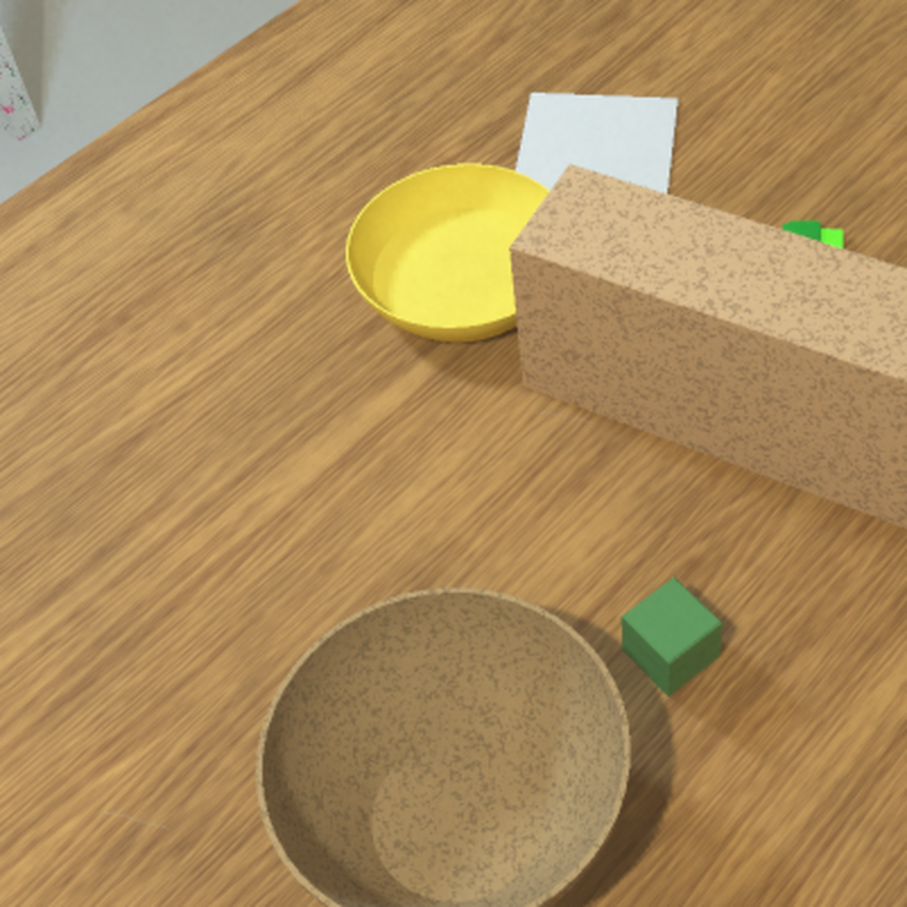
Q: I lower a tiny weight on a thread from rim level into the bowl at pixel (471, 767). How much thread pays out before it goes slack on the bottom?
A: about 6.3 cm
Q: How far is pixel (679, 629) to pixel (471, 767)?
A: about 10.7 cm
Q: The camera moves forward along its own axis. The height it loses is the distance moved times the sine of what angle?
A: about 53 degrees
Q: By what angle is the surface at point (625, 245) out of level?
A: about 0 degrees
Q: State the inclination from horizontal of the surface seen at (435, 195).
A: about 62 degrees
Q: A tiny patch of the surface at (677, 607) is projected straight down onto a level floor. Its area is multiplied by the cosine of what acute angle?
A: about 0 degrees
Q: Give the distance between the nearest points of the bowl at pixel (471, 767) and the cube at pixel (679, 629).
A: about 4.0 cm
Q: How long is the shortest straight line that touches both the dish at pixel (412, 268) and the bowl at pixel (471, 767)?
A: about 18.3 cm
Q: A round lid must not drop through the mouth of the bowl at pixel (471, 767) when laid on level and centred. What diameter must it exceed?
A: about 14.2 cm
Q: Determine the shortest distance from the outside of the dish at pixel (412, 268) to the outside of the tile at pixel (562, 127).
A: about 1.5 cm
